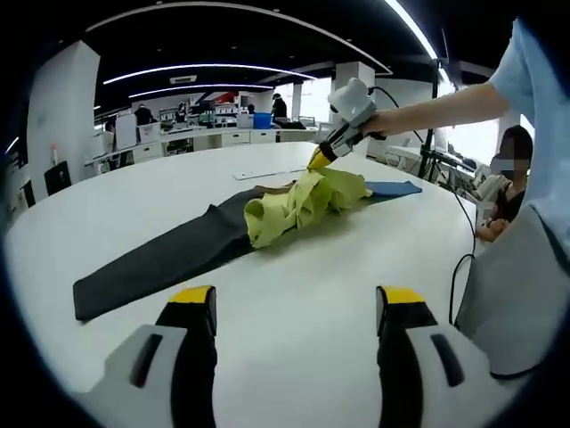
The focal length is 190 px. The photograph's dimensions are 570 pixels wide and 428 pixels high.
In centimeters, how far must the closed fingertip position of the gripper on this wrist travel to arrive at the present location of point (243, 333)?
8.6

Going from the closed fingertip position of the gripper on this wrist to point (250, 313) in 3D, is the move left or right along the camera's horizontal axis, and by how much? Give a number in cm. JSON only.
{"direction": "left", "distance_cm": 4.2}

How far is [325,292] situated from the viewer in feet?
0.666

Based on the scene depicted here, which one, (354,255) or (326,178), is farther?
(326,178)

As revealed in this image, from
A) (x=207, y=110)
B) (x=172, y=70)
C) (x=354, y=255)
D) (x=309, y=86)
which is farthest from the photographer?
(x=309, y=86)

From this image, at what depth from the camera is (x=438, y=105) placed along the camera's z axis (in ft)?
0.738

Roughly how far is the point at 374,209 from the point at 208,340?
408 millimetres

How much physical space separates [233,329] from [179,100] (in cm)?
733.4

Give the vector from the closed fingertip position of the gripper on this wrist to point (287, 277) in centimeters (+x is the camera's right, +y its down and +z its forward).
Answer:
(-0.5, 3.3, 9.6)

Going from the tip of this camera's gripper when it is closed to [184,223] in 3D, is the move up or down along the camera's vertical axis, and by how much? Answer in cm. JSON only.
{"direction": "up", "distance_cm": 2.5}

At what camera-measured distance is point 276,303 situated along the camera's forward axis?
185mm

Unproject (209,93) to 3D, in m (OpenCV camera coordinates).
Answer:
(-3.036, -4.202, 5.368)

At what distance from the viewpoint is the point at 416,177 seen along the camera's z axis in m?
0.715

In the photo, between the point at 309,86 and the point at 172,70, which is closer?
the point at 172,70

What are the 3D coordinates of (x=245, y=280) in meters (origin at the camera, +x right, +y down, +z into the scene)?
(-0.058, 0.086, 0.211)

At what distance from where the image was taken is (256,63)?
4071 millimetres

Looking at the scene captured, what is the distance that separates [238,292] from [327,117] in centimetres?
578.6

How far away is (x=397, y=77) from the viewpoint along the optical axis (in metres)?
3.598

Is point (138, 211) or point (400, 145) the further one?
point (400, 145)

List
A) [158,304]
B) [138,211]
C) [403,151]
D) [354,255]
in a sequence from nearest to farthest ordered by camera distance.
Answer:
[158,304]
[354,255]
[138,211]
[403,151]

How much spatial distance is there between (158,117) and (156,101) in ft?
2.512

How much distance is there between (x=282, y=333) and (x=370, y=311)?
3.92 inches

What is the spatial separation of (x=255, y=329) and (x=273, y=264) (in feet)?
0.322

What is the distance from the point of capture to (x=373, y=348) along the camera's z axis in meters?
0.134

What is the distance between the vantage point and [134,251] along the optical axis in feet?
0.705

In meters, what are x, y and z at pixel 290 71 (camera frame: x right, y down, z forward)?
(-0.086, -4.266, 4.706)

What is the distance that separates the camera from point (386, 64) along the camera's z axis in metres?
3.199
